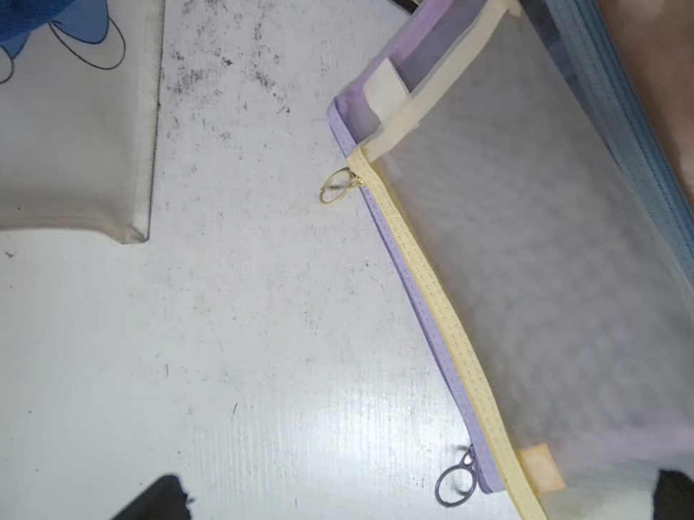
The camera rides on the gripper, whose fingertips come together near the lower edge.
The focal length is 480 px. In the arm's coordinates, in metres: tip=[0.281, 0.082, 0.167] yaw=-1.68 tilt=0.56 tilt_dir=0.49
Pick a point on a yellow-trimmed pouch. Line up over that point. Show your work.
Yellow-trimmed pouch: pixel (566, 272)
Spot straight below the gripper: (509, 344)
Error right in the image: about 0.025 m
Error up in the image: about 0.034 m
Image right, in the arm's axes = (cos(yaw), sin(yaw)) = (cos(-1.68), sin(-1.68)) = (-0.109, -0.994)
Image up, in the arm's axes = (-sin(yaw), cos(yaw)) = (0.994, -0.109)
Move = error right * image right + error up * image up = 0.025 * (-0.109, -0.994) + 0.034 * (0.994, -0.109) = (0.031, -0.029) m
Target = tip + move = (0.281, 0.082) + (0.031, -0.029) = (0.312, 0.053) m
Length of the move = sqrt(0.031^2 + (-0.029)^2) = 0.042 m
Lined up to begin with (within 0.02 m)? 0.042 >= 0.02, so no
